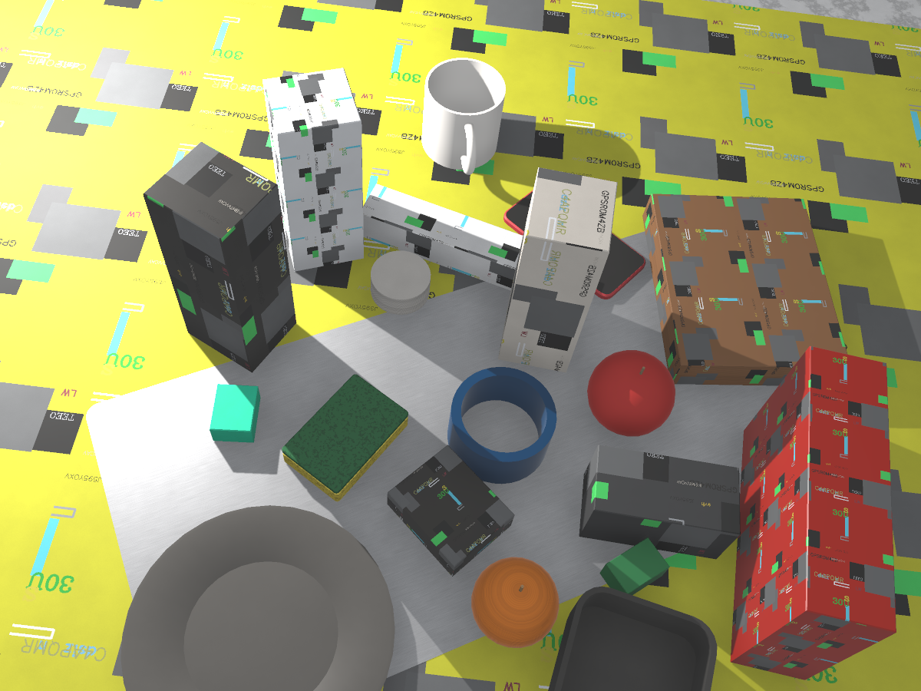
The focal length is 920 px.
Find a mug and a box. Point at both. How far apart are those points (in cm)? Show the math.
Mug: pixel (458, 130), depth ≈ 96.3 cm
Box: pixel (441, 236), depth ≈ 91.6 cm
Gap in the image plane ≈ 11.8 cm
Depth gap = 96.3 − 91.6 = 4.7 cm
Straight-line distance = √(gap in the image plane² + depth gap²) = √(11.8² + 4.7²) = 12.7 cm
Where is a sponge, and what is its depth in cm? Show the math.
Pixel: (345, 437)
Opposite edges: (307, 478), (383, 394)
Span in the image = √((383 − 307)² + (478 − 394)²) = 113 px
Actual span ≈ 10.2 cm
Depth = focal length × actual span ÷ span in the image = 920 × 10.2 ÷ 113 = 83.0 cm
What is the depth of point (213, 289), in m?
0.767
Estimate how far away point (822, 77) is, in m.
1.140
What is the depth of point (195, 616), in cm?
73.9
